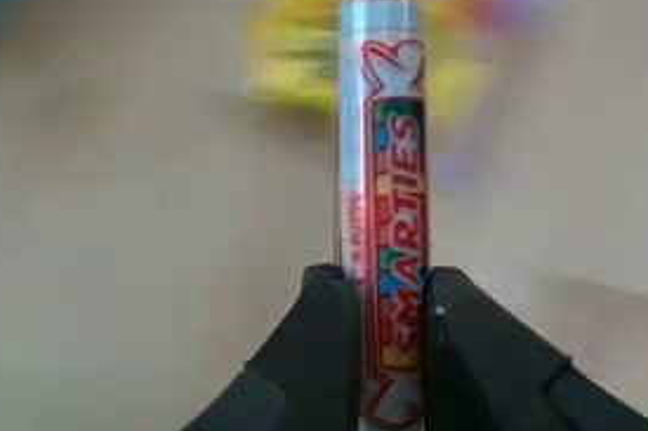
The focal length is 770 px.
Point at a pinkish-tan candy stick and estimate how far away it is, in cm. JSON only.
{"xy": [385, 187], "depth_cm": 10.3}
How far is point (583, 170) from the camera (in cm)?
22.8
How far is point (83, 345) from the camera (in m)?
0.222
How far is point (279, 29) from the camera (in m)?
0.247
